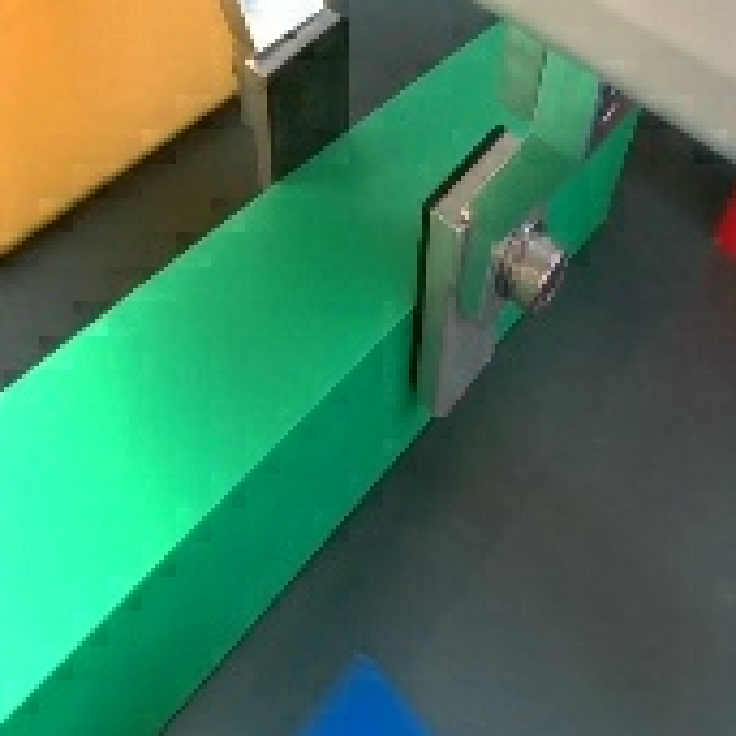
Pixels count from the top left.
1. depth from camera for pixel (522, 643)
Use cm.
Close to 13.2cm.
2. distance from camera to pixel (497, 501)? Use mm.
Around 149mm.
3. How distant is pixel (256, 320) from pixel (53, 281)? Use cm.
Somewhere around 7.1cm.
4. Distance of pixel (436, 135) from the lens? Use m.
0.169m from the camera.
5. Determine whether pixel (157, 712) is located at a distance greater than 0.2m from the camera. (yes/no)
No.
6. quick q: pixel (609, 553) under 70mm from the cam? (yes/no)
No.
